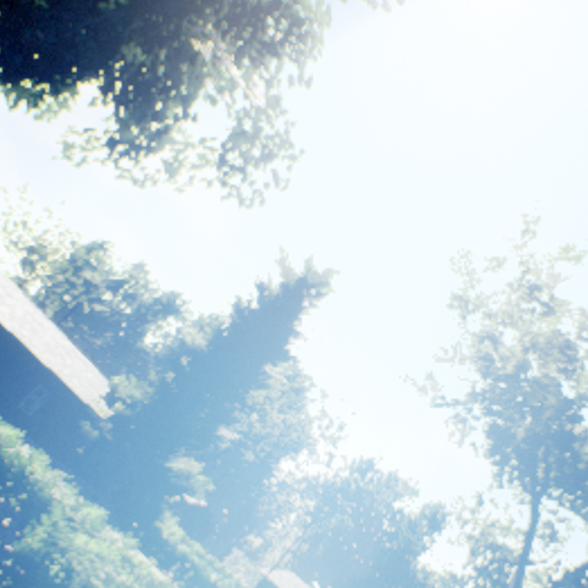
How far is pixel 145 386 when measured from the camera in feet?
141

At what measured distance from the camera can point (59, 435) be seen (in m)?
41.9

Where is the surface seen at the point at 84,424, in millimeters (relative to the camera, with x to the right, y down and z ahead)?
(-11277, 7474, 40059)

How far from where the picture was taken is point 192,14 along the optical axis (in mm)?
18602

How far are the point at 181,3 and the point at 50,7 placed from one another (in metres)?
6.17

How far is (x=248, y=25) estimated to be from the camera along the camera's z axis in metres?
16.7

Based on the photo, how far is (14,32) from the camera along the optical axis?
2450cm

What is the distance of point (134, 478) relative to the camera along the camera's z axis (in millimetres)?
39624

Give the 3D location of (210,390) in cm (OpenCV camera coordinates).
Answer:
(-476, 607, 4305)

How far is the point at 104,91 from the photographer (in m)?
23.1

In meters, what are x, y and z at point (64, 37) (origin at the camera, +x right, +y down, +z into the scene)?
(-4.92, -5.42, 17.47)

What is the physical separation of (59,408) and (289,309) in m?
14.1

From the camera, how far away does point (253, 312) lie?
1736 inches

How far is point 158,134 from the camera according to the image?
1944 centimetres
